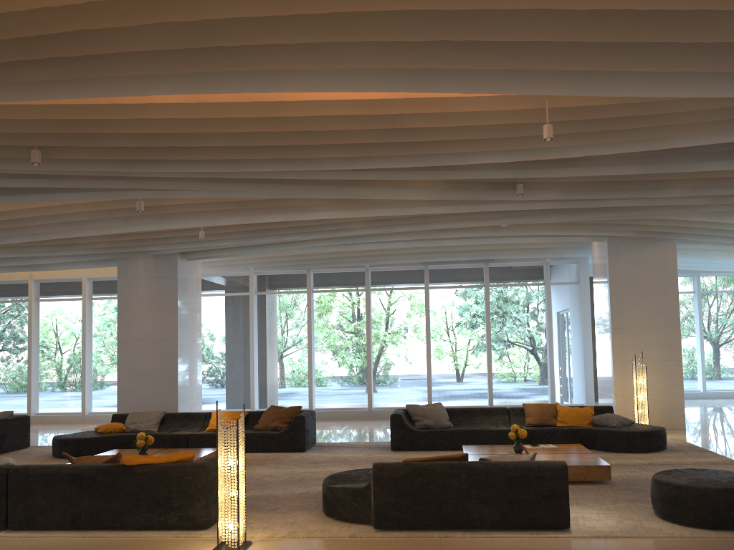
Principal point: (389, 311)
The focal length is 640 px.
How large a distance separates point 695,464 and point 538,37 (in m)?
6.11

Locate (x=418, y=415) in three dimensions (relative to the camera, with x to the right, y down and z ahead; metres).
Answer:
(0.47, 1.66, 10.21)

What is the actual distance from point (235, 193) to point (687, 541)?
6076 mm

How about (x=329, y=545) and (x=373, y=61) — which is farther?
(x=329, y=545)

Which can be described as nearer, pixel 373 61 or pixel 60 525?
pixel 373 61

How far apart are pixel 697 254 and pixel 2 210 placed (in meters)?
13.8

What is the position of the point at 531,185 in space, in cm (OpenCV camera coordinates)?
(183, -163, 817)

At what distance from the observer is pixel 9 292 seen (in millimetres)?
15747

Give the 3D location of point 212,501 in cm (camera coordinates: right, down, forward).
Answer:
(-159, 171, 572)

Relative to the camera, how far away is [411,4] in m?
4.08

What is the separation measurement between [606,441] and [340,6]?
728 centimetres

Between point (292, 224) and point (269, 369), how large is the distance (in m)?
5.42

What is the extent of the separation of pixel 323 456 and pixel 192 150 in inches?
193

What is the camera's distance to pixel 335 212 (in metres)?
9.24

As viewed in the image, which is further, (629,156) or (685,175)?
(685,175)

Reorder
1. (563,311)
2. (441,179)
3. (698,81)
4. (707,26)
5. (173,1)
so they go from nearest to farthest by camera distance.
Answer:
(173,1) < (707,26) < (698,81) < (441,179) < (563,311)

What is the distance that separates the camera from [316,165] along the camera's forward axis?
677 centimetres

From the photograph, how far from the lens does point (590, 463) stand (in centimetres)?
720

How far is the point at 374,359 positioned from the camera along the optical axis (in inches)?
585

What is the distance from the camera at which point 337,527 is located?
18.4ft

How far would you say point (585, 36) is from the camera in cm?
439

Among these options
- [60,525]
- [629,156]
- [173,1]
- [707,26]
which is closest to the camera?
[173,1]

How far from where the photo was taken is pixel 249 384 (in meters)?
15.1
